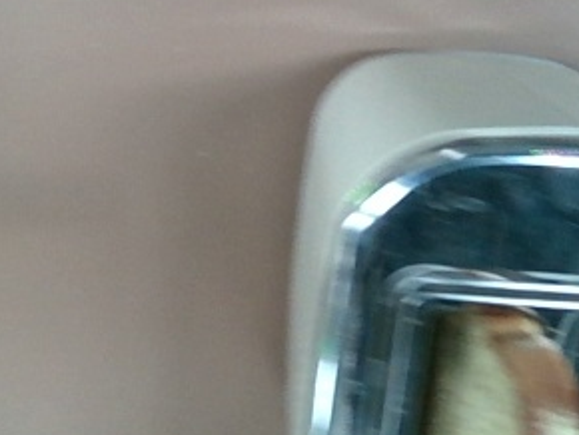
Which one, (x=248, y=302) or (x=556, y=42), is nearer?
(x=556, y=42)

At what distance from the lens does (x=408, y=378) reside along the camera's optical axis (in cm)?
26.5

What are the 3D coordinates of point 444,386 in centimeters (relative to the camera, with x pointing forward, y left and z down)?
(27.1, -5.2, 5.7)

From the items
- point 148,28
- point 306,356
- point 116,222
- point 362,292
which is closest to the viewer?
point 362,292

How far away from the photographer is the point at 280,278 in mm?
448

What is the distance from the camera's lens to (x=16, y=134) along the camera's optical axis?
1.351 ft

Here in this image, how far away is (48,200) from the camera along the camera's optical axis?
426 mm

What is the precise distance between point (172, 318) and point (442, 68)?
213 millimetres

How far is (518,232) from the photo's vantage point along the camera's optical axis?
0.246 m

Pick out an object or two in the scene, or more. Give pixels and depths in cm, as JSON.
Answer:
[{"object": "bread", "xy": [502, 424], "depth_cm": 25.0}, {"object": "toaster", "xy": [450, 124], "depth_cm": 25.7}]

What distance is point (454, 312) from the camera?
0.866 ft

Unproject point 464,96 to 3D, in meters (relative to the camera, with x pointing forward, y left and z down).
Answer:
(0.298, -0.065, -0.046)

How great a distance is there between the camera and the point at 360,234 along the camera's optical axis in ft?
0.812

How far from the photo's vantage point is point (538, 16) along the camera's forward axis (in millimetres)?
398

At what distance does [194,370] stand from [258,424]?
0.176 ft

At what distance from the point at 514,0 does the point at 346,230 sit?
0.206 metres

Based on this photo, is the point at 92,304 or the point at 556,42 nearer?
the point at 556,42

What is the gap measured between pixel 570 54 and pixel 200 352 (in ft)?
0.862
